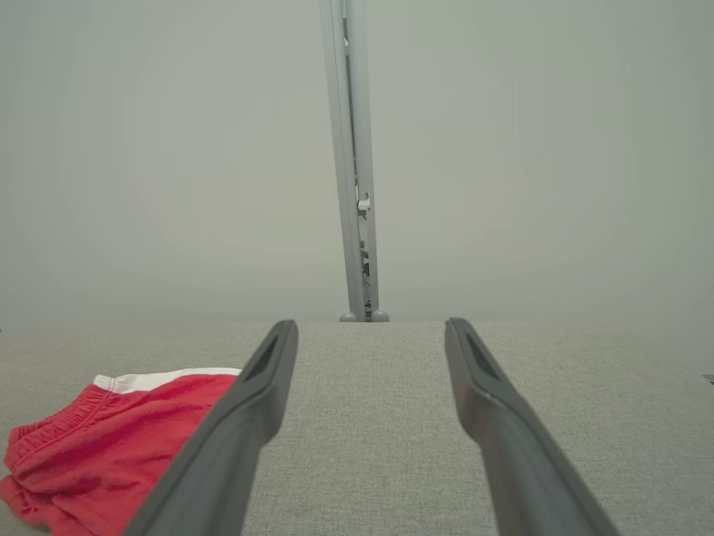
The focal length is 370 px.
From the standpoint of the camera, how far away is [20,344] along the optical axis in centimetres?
53.8

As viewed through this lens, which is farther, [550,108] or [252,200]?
[252,200]

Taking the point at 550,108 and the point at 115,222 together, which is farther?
the point at 115,222

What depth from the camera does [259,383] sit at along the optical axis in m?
0.082

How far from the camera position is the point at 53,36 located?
71.1 centimetres

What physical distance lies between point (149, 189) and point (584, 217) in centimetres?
88.1

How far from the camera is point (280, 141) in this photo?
0.732 m

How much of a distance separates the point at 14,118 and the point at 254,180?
1.703 feet

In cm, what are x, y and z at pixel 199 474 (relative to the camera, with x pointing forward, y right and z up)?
(6.0, -2.7, -3.5)

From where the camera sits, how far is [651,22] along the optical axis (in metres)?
0.594

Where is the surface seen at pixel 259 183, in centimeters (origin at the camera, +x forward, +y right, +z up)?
(76.0, -19.7, 17.1)

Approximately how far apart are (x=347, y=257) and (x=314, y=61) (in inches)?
14.43

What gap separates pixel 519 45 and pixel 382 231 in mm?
399

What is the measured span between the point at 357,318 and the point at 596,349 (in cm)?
50.4

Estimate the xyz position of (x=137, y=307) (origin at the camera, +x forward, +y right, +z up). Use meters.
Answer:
(0.878, -0.525, -0.093)

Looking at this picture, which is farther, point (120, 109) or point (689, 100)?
point (120, 109)

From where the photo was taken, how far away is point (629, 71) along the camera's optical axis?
0.621 metres

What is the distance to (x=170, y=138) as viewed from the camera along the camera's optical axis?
751 mm

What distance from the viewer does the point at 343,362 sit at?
0.411 m

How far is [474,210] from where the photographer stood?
731 mm

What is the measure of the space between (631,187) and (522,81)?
28.4 cm

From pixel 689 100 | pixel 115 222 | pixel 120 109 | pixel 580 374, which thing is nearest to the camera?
pixel 580 374

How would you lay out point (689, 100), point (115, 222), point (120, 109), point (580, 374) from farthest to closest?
1. point (115, 222)
2. point (120, 109)
3. point (689, 100)
4. point (580, 374)
